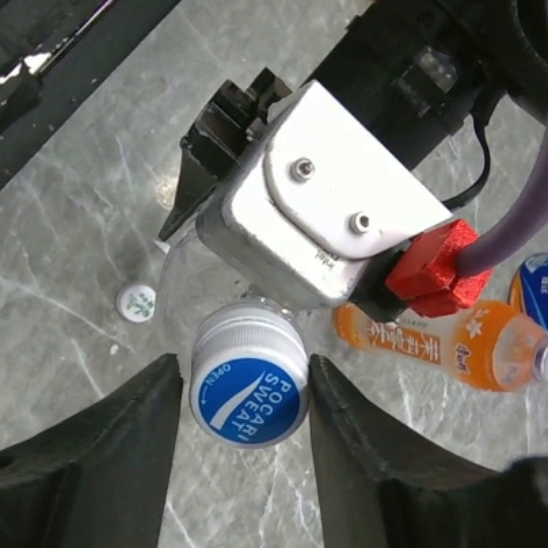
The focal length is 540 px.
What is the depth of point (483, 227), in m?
0.580
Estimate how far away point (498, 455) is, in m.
0.643
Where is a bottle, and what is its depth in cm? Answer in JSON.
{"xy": [490, 346], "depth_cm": 34.8}
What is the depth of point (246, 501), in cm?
48.8
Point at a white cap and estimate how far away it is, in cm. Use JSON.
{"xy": [248, 362], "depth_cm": 12.6}
